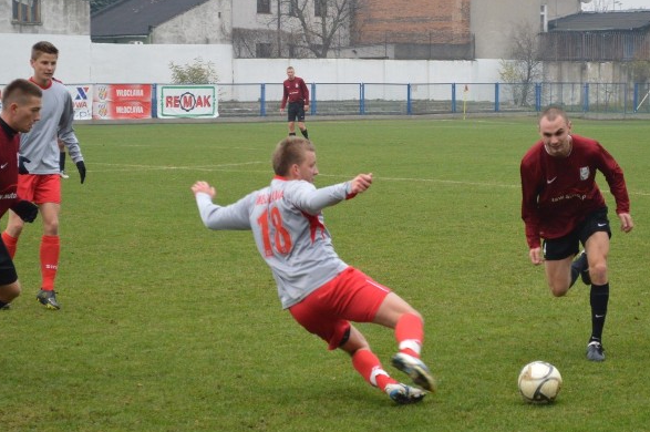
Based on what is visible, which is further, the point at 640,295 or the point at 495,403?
the point at 640,295

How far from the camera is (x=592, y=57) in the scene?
68.4 metres

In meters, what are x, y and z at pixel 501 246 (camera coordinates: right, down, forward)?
(2.00, 0.35, 12.75)

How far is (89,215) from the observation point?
52.6ft

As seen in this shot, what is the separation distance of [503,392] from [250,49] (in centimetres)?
6145

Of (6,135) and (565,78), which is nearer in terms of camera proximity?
(6,135)

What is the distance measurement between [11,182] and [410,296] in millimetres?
3903

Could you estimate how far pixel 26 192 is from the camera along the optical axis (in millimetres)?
10064

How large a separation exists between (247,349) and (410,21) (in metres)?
67.0

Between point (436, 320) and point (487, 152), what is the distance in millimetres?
19056

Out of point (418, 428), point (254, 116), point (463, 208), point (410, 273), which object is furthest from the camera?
point (254, 116)

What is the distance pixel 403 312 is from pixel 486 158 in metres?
19.5

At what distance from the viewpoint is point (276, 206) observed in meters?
6.29

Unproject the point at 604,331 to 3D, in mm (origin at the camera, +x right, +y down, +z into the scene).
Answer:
(2109, 874, 8421)

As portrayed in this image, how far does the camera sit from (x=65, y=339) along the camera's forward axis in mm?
8479

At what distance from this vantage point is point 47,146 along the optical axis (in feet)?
33.1

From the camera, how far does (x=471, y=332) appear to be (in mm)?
8449

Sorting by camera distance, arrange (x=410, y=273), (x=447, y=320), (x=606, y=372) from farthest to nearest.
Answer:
1. (x=410, y=273)
2. (x=447, y=320)
3. (x=606, y=372)

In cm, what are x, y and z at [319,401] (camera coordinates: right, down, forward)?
(-3, 110, 665)

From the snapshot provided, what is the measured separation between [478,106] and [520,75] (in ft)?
32.5

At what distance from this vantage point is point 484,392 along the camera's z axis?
265 inches

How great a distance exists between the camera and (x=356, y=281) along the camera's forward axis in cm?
634

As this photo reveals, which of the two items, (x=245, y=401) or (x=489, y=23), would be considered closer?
(x=245, y=401)
